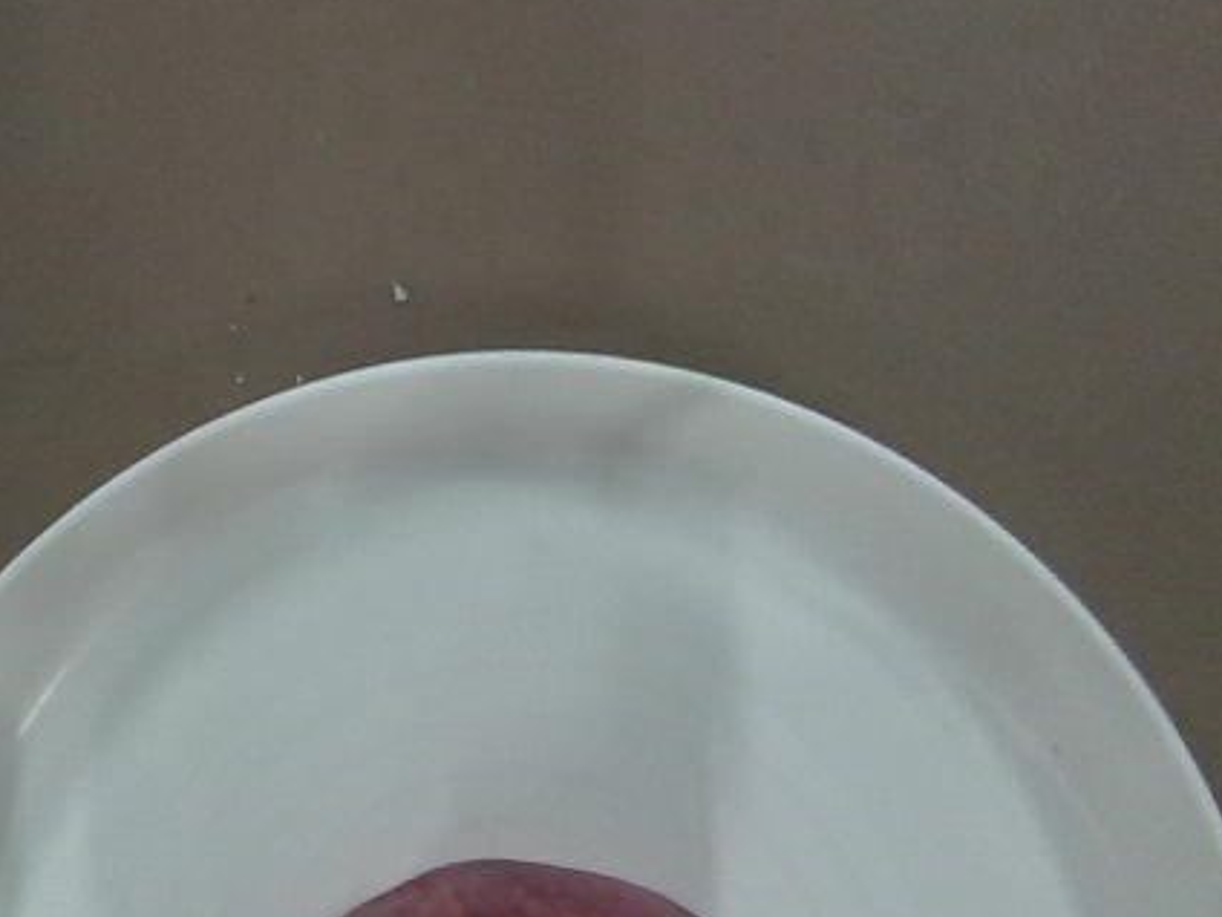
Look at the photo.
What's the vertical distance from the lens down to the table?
About 7.5 inches.
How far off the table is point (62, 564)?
About 0.7 inches.
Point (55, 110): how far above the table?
About 0.0 inches.
